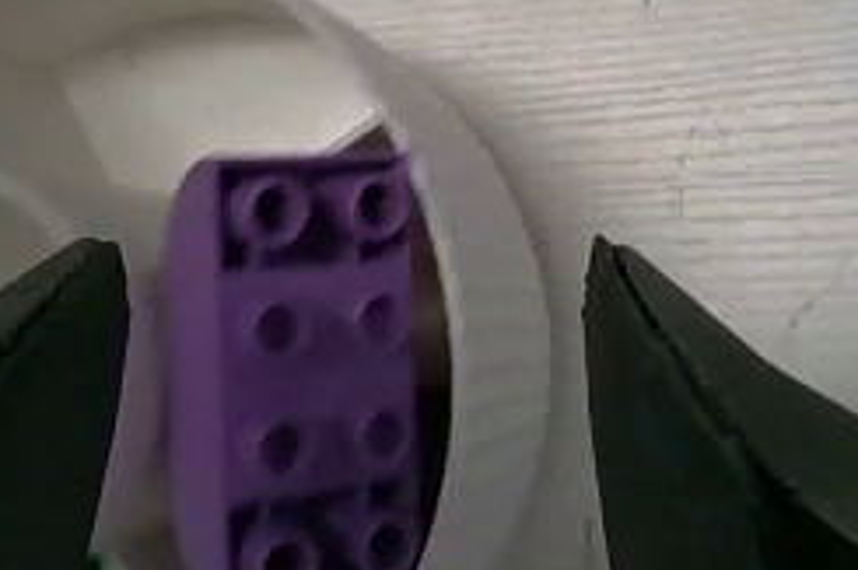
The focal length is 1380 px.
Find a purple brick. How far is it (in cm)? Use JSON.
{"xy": [288, 246], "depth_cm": 19.0}
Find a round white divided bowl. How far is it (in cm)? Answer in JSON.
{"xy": [54, 68], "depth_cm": 29.7}
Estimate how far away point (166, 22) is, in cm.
29.1
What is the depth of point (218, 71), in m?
0.302
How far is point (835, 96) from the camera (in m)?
0.278
